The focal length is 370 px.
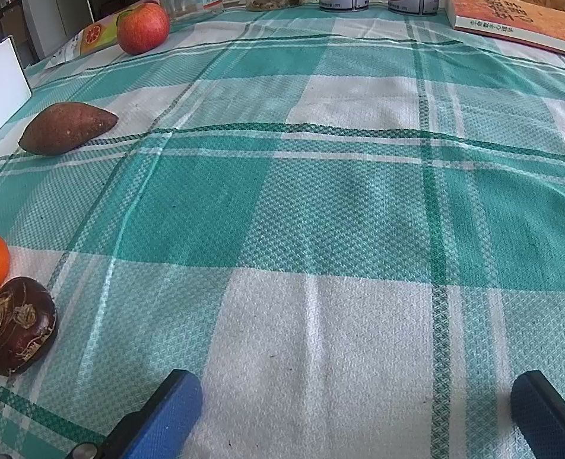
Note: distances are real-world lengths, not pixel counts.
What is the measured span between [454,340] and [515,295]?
0.107 ft

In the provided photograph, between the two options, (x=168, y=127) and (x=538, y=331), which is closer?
(x=538, y=331)

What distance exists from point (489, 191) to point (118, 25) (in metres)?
0.437

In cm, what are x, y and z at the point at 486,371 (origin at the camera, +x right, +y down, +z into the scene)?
(6.5, 4.6, 9.8)

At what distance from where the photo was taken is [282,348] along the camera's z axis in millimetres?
117

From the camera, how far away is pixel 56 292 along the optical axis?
5.93 inches

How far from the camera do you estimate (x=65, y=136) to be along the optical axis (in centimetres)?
23.2

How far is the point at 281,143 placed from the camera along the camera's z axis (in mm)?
197

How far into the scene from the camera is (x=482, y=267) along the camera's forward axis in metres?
0.125

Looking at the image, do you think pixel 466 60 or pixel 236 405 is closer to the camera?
pixel 236 405

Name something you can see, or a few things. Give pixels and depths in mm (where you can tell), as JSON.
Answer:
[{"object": "orange book", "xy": [527, 23], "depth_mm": 289}, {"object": "sweet potato", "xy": [68, 129], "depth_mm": 231}, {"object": "brown fruit", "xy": [16, 325]}]

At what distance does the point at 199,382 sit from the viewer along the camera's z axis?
11.0 centimetres

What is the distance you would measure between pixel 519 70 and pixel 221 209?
27.1cm

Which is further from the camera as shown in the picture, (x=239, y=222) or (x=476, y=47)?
(x=476, y=47)

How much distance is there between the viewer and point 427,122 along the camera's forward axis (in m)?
0.194

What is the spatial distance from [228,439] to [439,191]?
134 mm

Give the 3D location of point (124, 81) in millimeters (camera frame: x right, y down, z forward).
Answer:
(-166, -151, 327)

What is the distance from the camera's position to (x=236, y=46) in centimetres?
32.8
